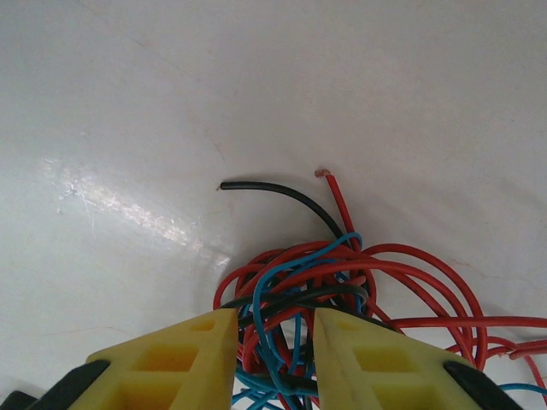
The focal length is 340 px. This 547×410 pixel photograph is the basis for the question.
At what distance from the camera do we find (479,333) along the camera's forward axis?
0.141 meters

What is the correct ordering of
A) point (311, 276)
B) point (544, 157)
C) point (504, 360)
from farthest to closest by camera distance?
point (504, 360) → point (544, 157) → point (311, 276)

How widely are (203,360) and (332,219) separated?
9.4cm

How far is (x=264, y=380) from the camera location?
0.383 feet

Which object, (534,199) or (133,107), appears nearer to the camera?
(133,107)

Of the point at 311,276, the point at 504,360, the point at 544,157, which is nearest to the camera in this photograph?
the point at 311,276

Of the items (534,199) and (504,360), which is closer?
(534,199)

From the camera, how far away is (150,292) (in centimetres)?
15.9

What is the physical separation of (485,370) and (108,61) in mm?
242

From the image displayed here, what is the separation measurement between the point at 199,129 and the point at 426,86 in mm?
89

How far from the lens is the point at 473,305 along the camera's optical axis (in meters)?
0.139

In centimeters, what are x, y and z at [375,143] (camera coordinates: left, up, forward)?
(-4.2, 2.5, 13.6)

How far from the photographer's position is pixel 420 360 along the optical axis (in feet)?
0.211

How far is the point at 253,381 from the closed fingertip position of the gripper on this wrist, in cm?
3.7

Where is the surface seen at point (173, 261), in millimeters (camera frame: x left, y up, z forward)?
(45, -26, 153)

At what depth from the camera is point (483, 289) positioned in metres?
0.166

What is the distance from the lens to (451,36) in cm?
12.2

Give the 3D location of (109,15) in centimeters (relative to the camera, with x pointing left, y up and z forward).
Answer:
(5.6, 6.5, 11.5)

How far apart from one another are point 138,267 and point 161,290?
0.051ft

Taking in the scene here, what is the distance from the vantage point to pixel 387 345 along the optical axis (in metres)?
0.071

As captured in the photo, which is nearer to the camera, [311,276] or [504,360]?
[311,276]

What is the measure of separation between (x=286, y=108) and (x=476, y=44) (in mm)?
74

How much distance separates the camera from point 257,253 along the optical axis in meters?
0.153

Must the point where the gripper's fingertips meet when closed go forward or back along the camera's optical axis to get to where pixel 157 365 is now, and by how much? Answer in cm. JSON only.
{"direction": "back", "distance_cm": 2.1}

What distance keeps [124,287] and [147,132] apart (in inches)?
2.96

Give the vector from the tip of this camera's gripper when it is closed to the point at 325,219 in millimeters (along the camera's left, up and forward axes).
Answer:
(-22, 27, 50)

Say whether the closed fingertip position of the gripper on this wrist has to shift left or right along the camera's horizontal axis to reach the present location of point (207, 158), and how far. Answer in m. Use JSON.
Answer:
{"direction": "left", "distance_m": 0.027}
